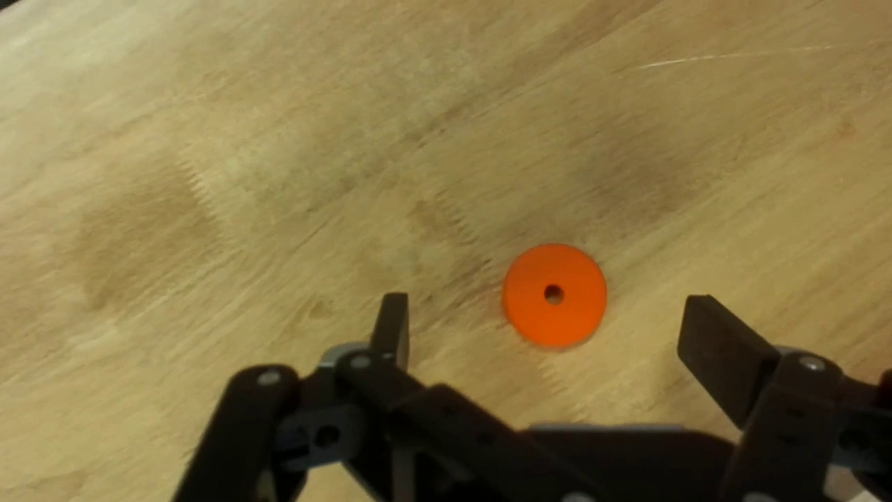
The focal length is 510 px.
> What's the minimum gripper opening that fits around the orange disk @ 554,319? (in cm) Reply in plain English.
The orange disk @ 554,319 is roughly 3.9 cm across.
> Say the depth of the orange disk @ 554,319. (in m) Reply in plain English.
From the lens, the orange disk @ 554,319 is about 0.185 m away.
